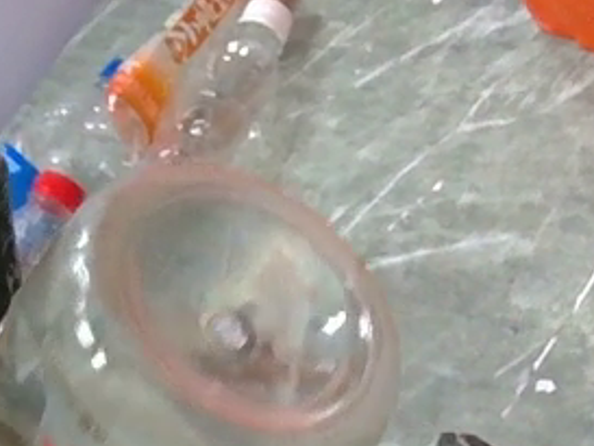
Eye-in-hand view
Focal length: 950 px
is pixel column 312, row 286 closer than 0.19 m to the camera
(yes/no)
yes

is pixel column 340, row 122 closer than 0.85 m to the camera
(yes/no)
yes

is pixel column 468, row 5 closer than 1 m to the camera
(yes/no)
yes

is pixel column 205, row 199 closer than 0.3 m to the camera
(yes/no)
yes

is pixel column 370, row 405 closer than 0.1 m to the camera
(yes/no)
no

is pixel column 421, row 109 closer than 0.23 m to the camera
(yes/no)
no

